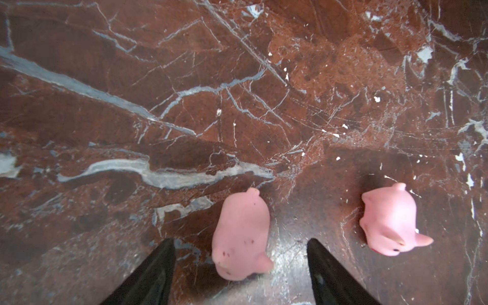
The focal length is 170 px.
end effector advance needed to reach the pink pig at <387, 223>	2 centimetres
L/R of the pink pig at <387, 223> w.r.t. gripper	right
